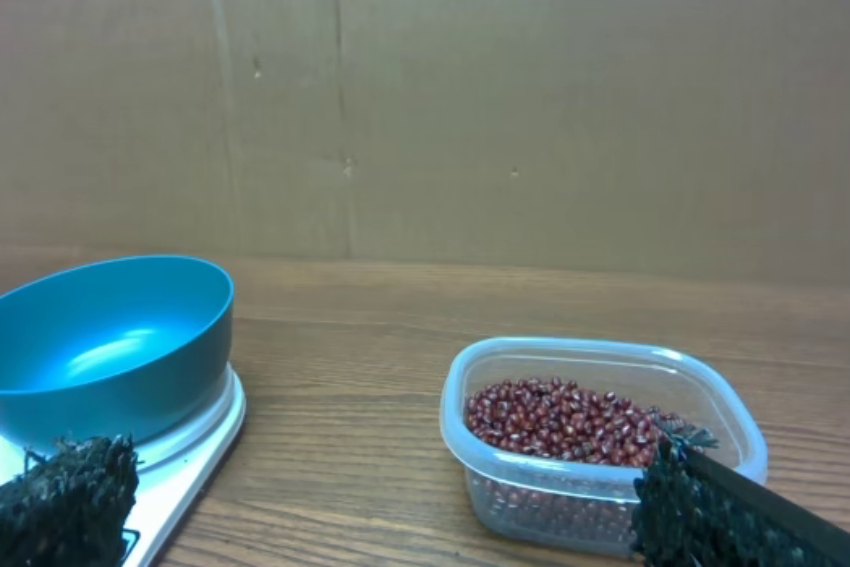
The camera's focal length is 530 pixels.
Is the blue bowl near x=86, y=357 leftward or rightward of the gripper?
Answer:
The answer is left.
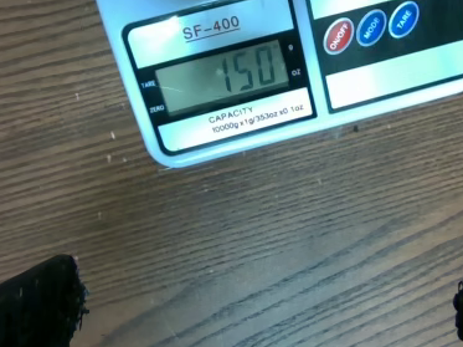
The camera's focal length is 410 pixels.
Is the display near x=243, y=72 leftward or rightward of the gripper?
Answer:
The answer is left.
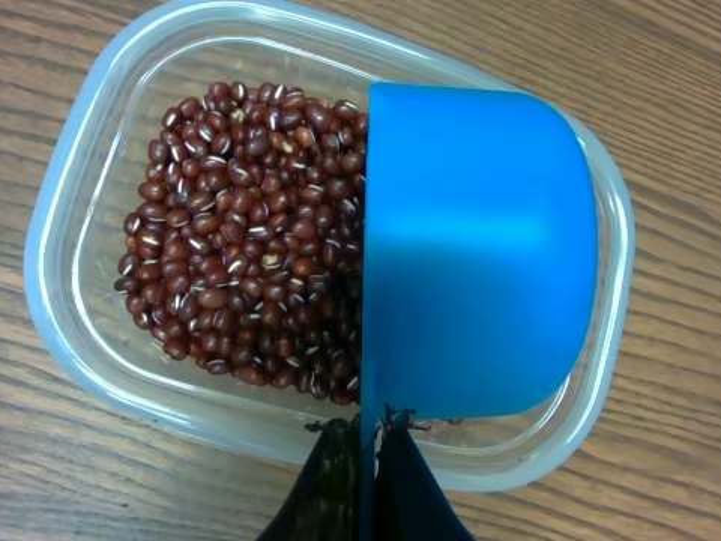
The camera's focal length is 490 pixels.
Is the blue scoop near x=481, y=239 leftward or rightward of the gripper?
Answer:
The answer is right.
